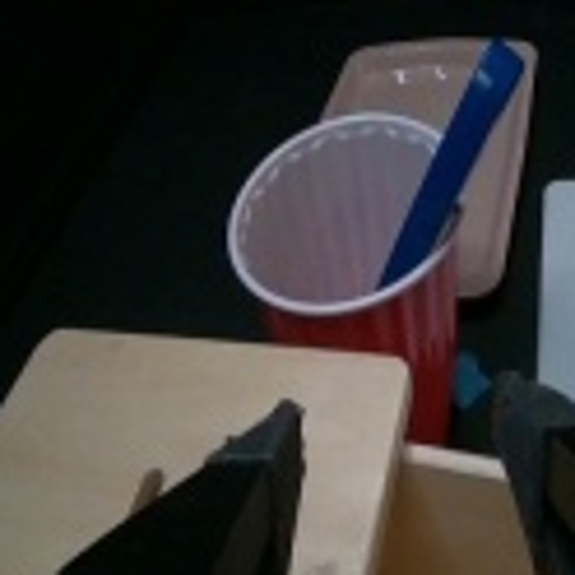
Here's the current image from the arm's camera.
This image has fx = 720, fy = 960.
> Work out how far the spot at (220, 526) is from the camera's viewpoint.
approx. 96 millimeters
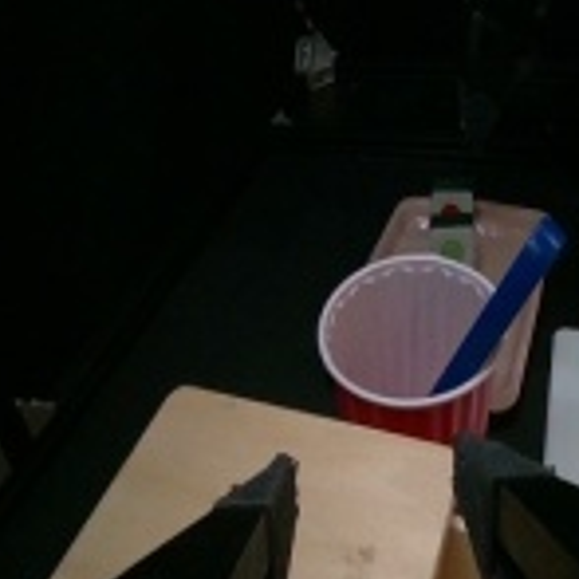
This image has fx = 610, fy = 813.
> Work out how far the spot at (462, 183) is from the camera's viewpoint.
approx. 566 millimeters
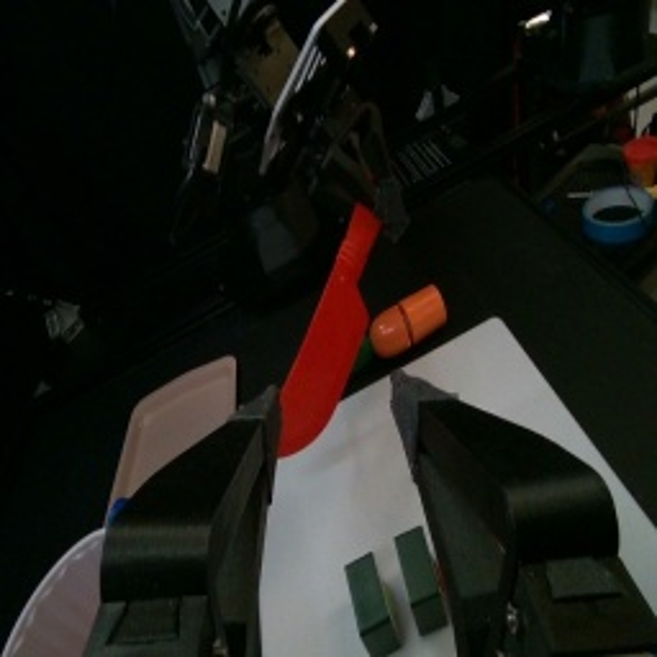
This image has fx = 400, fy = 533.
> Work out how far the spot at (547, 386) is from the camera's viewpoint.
approx. 305 millimeters
